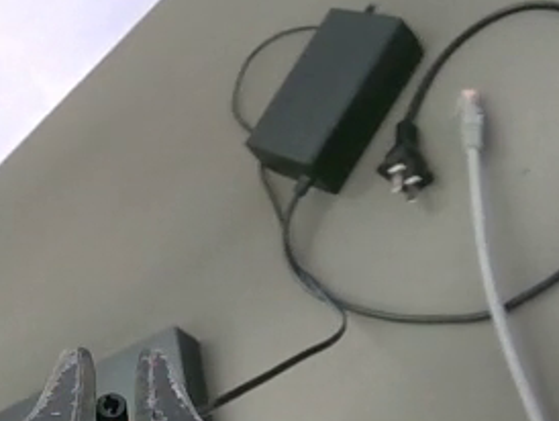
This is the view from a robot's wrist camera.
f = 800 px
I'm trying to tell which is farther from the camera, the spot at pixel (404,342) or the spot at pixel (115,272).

the spot at pixel (115,272)

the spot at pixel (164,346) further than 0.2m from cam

yes

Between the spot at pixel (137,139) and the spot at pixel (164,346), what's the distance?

roughly 0.208m

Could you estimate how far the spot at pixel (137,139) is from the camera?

roughly 0.624m

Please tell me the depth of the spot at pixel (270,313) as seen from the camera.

roughly 0.480m

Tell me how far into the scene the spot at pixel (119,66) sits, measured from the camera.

roughly 0.686m

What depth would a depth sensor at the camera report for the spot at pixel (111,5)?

roughly 0.754m

